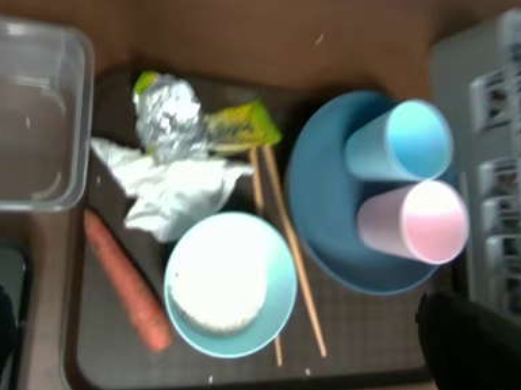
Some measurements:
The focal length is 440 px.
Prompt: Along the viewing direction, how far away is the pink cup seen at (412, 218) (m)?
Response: 0.41

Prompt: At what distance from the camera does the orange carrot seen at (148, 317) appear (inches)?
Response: 14

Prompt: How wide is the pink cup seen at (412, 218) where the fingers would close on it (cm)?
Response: 7

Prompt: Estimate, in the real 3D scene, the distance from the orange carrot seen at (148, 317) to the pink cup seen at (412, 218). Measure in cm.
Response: 25

